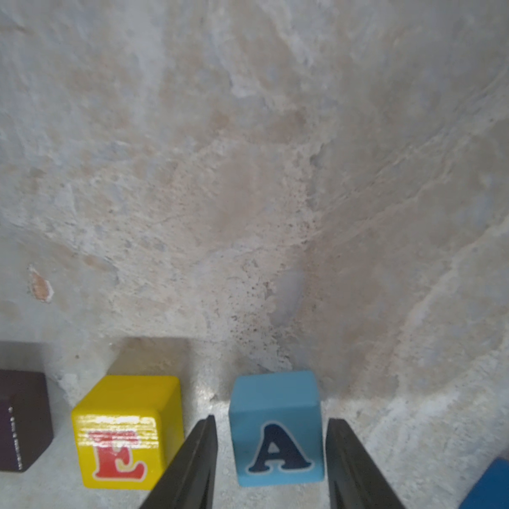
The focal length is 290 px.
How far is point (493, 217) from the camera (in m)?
0.095
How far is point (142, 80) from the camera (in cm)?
8.8
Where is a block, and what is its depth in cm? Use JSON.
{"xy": [275, 418], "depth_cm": 9.1}
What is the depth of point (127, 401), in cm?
9.6
